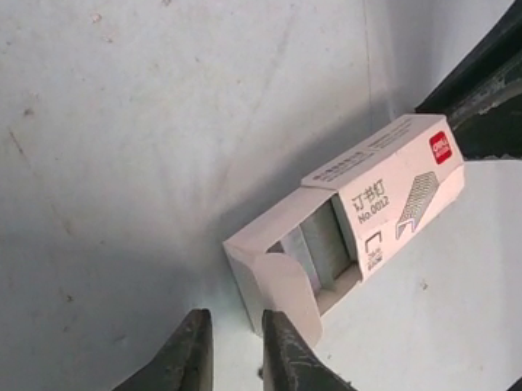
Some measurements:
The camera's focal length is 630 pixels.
Compute the depth of the white box in camera coordinates. Tell me briefly.
=> About 17.3 centimetres from the camera.
open gripper how much for the white box? Tell me briefly.
=> Roughly 3.2 centimetres.
